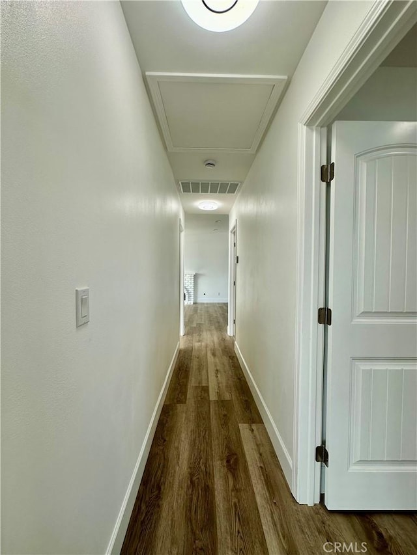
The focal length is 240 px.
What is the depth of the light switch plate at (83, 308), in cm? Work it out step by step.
Edges: (82, 288), (82, 326)
Actual size ~ 11.8 cm
Size in the image = 326 - 288 = 38 px
Distance from the camera = focal length * actual size / size in the image = 240 * 11.8 / 38 = 74.5 cm
